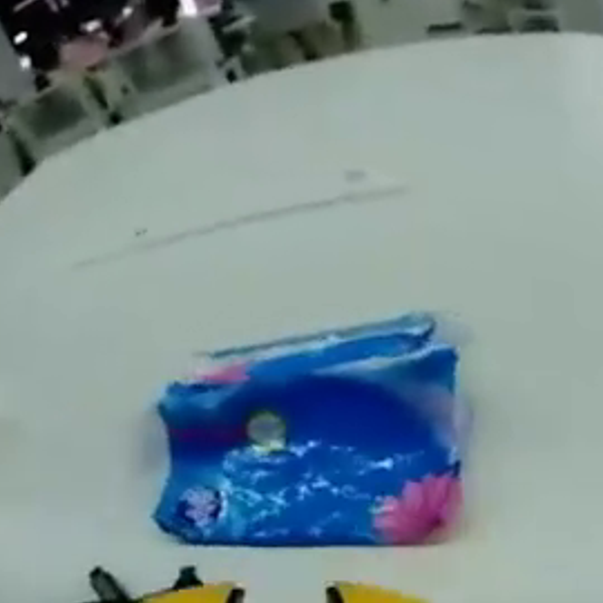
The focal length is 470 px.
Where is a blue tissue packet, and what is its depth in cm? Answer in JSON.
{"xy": [318, 438], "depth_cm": 19.1}
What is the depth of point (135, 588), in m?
0.180
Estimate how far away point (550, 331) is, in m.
0.203
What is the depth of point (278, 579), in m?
0.168
